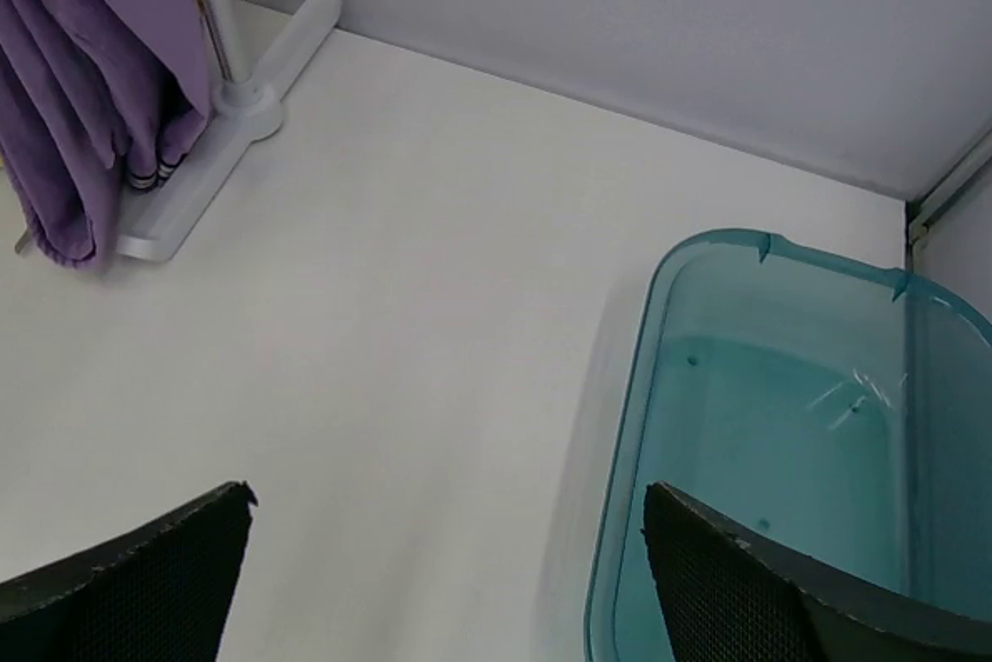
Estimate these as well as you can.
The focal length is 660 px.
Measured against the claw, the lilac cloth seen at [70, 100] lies left.
